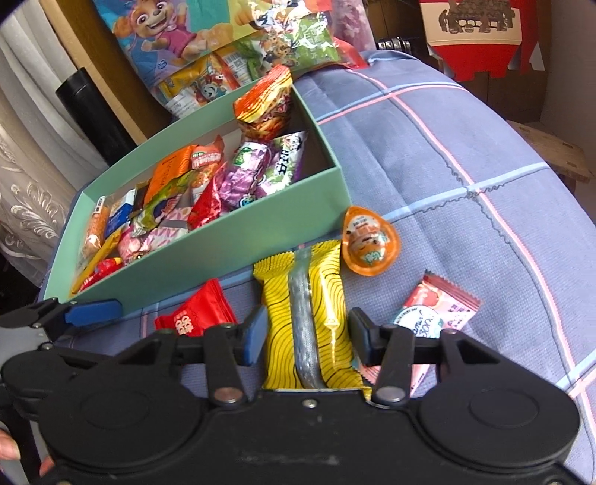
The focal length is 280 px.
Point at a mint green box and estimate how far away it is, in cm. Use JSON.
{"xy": [224, 243], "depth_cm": 18.8}
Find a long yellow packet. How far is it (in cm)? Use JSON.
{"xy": [328, 284], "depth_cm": 14.0}
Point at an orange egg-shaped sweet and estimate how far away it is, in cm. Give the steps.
Location: (369, 243)
Edge pixels: (341, 239), (400, 244)
Size in the image = sqrt((400 - 341)**2 + (244 - 239)**2) = 59 px
Physical size ~ 4.0 cm
Distance = focal length * physical size / size in the image = 280 * 4.0 / 59 = 19.0 cm
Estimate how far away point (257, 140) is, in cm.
27.1
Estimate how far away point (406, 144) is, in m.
0.234
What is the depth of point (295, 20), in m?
0.307
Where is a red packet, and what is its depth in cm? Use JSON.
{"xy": [197, 313], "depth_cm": 18.6}
